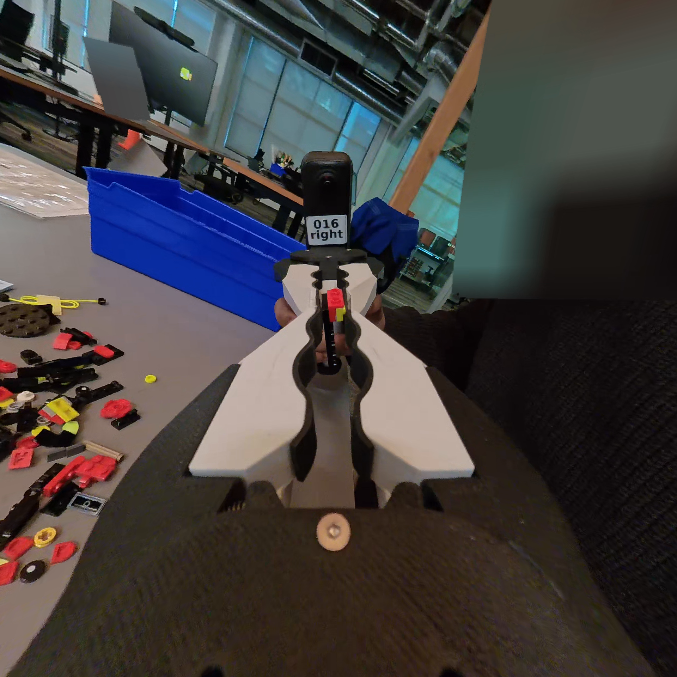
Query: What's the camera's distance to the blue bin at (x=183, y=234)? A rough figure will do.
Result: About 14 inches.
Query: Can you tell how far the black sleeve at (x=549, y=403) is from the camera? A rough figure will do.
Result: About 8 inches.
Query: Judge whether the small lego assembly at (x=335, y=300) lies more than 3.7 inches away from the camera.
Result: Yes.
